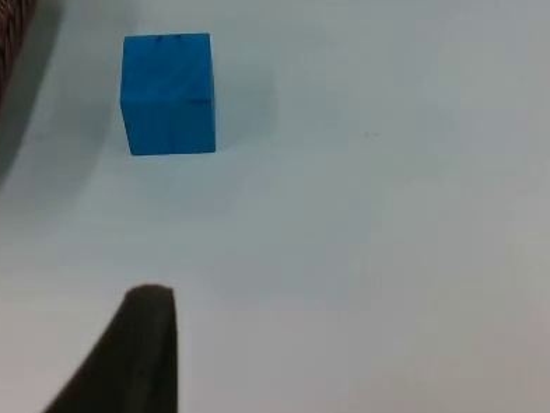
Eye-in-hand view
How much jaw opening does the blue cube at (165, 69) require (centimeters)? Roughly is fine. 5 cm
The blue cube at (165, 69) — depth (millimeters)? 463 mm
